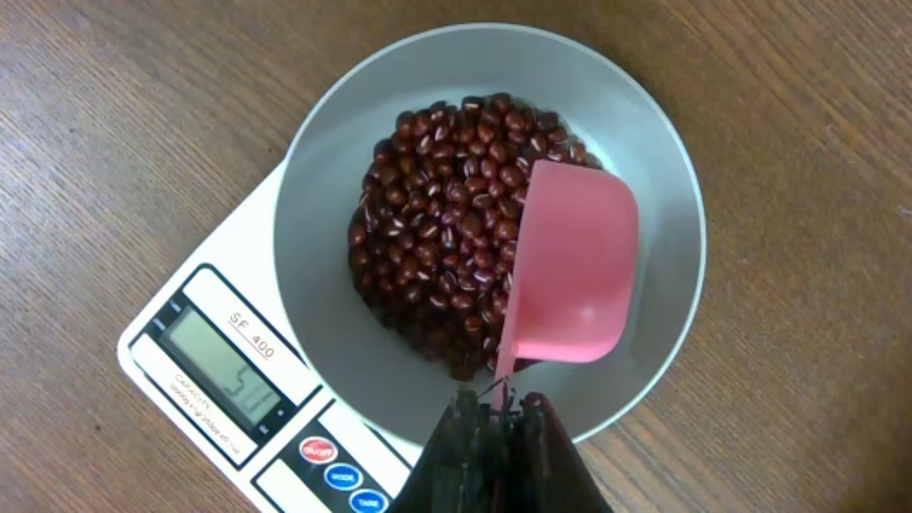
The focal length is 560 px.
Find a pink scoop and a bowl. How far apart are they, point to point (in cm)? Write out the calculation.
Pink scoop: at (578, 229), depth ≈ 12.3 cm
Bowl: at (467, 59), depth ≈ 17.0 cm
Gap across the image ≈ 5.7 cm
Depth gap = 17.0 - 12.3 = 4.7 cm
Straight-line distance = √(gap across the image² + depth gap²) = √(5.7² + 4.7²) = 7.4 cm
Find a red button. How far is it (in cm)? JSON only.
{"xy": [316, 448], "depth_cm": 22.2}
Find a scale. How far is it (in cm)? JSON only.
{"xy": [208, 352], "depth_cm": 22.4}
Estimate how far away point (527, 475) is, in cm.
6.5
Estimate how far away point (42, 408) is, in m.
0.244
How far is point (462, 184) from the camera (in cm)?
18.8
